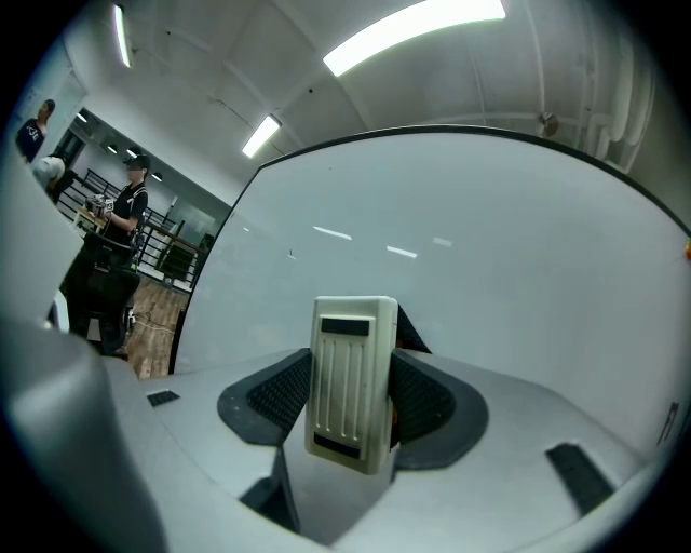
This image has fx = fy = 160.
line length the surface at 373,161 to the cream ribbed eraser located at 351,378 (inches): 11.2
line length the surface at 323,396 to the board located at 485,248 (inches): 7.1
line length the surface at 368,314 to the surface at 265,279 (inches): 8.3
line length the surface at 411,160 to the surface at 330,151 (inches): 7.4
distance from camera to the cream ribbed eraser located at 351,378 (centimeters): 8.5
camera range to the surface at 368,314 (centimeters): 9.2
